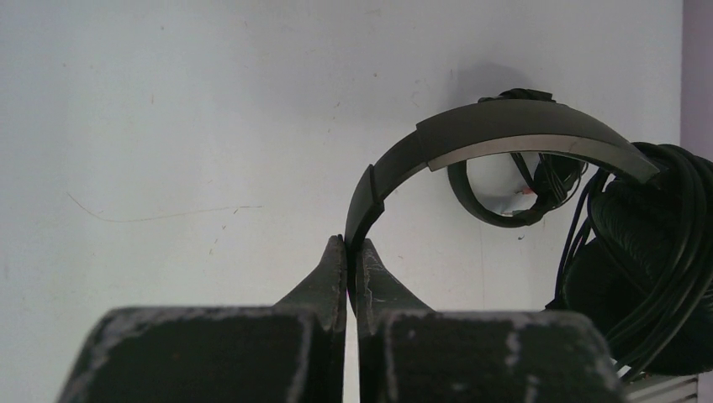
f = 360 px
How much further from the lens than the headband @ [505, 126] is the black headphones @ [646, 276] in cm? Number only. 4
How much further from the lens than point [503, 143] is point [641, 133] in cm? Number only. 48
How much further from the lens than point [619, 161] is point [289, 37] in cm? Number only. 25
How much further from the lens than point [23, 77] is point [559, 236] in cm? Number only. 23
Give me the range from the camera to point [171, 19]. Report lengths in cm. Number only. 33
